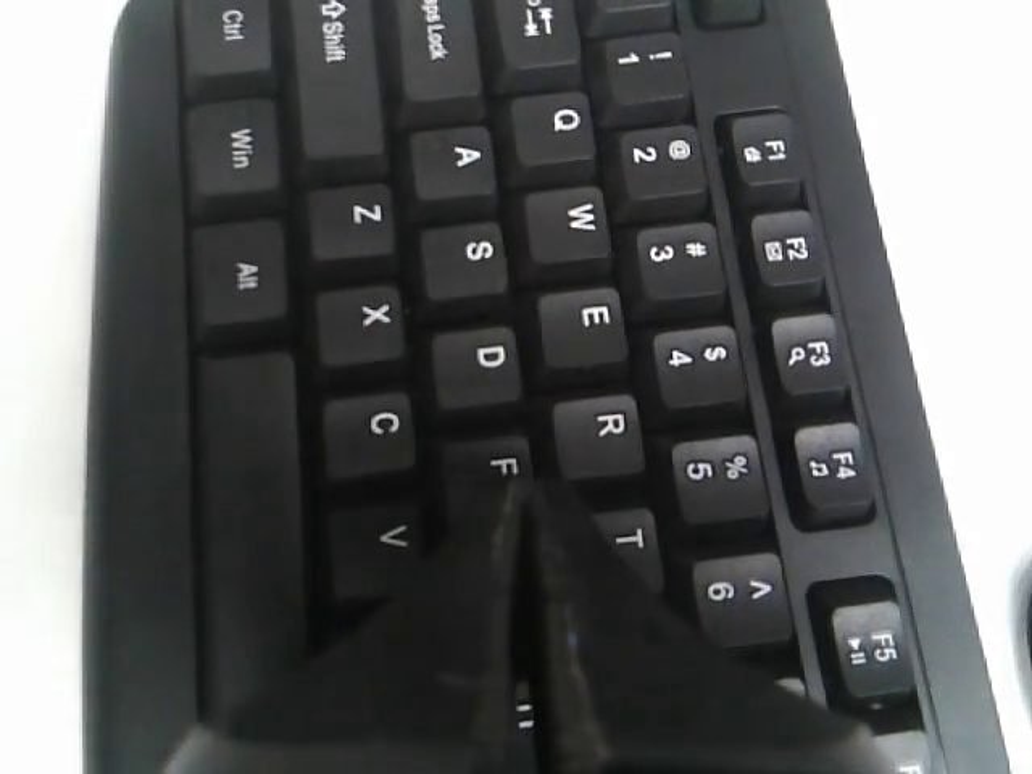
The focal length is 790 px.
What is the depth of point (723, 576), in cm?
12.8
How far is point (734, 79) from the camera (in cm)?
15.2
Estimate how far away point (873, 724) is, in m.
0.12
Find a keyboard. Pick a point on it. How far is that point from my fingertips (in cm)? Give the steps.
Where the fingertips would meet: pixel (525, 576), depth ≈ 12.0 cm
Keyboard: pixel (421, 241), depth ≈ 14.0 cm
Forward = object depth - fingertip depth = 14.0 - 12.0 = 2.0 cm
Right of the fingertips ≈ -1.8 cm
Down from the fingertips ≈ -5.4 cm
Straight-line distance = √(forward² + right² + down²) = √(2.0² + (-1.8)² + (-5.4)²) = 6.0 cm
